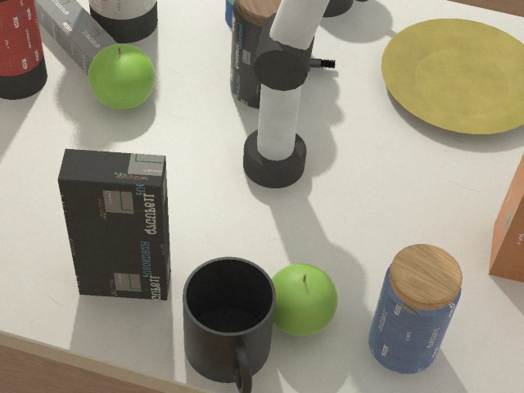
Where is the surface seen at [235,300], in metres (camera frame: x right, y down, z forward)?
(-0.027, 0.106, 0.934)

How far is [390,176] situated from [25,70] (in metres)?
0.451

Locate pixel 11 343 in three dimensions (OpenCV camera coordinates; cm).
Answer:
(-25.4, 14.9, 93.2)

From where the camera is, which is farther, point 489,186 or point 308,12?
point 489,186

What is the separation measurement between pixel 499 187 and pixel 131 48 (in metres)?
0.463

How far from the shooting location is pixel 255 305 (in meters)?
0.923

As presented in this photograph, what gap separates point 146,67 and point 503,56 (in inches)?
18.51

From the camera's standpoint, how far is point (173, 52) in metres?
1.189

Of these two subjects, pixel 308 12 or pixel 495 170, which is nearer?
pixel 308 12

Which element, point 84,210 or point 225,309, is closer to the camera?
point 84,210

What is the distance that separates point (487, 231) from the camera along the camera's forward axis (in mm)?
1032

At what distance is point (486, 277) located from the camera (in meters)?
0.992

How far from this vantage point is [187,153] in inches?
42.57

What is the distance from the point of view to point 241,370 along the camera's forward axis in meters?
0.826

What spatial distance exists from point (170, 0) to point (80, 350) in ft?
1.790

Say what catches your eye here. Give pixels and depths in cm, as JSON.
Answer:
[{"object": "box", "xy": [117, 223], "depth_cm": 85.1}, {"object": "plate", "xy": [458, 75], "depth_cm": 118.3}]

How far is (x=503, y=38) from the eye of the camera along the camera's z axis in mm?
1215

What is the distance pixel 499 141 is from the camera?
44.09 inches
